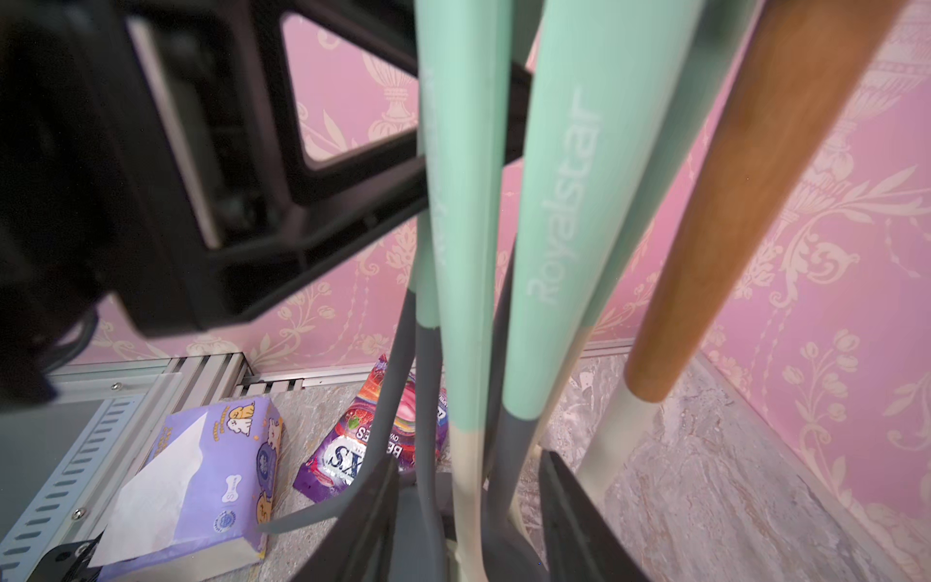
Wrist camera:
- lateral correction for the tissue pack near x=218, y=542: Left.
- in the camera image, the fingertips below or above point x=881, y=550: Above.
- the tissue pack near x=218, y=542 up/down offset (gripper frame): Down by 20.3cm.
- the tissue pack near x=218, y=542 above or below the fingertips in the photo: Below.
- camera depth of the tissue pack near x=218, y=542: 26.4cm.
